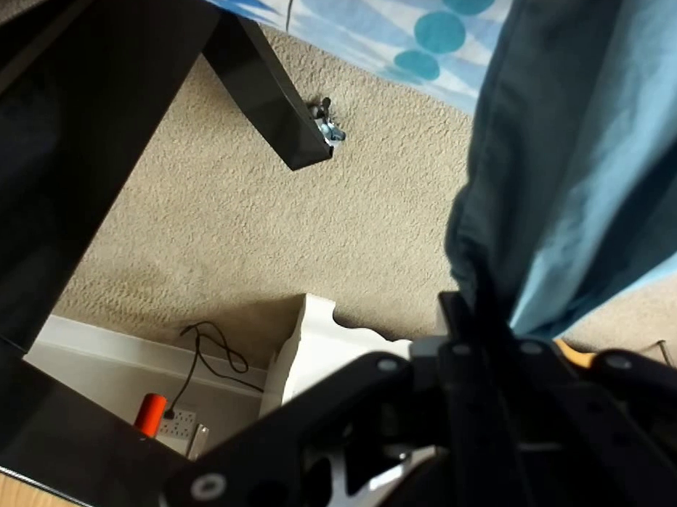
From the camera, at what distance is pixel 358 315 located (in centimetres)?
130.7

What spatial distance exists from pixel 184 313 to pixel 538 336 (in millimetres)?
1361

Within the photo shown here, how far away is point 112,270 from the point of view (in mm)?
1317

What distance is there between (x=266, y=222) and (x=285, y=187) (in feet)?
0.37

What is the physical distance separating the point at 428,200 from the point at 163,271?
0.67 meters

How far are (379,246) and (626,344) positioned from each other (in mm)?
719

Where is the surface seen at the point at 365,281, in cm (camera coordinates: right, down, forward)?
(6.1, 6.3, 120.8)

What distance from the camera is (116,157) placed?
440 mm

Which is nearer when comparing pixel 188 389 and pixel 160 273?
pixel 160 273

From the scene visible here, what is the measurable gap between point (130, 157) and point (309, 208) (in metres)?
0.62

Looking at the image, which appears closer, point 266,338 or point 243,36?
point 243,36

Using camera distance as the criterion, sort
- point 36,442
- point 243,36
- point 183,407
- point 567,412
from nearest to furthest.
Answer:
point 567,412 → point 36,442 → point 243,36 → point 183,407

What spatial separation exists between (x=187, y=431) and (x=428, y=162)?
40.45 inches

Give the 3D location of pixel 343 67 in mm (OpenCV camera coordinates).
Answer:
(9, -289, 828)

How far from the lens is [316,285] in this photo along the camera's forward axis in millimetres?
1246

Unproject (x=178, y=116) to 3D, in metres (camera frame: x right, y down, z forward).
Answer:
(-0.278, -0.240, 0.954)

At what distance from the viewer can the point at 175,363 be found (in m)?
1.57

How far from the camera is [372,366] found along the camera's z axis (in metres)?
0.12

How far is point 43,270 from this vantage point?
1.165ft

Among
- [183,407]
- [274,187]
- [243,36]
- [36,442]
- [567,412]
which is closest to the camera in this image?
[567,412]

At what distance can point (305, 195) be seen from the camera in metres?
1.04

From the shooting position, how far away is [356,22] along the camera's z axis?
0.18m

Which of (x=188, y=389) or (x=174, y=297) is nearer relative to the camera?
(x=174, y=297)
